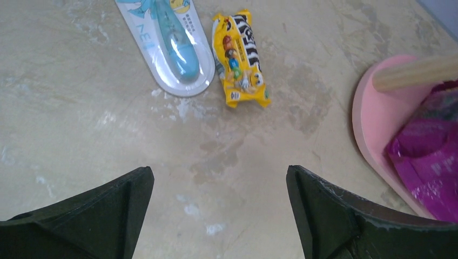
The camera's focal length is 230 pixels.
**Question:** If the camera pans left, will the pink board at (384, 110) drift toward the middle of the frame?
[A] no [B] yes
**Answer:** A

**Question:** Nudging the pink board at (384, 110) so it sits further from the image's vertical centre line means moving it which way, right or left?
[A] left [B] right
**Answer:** B

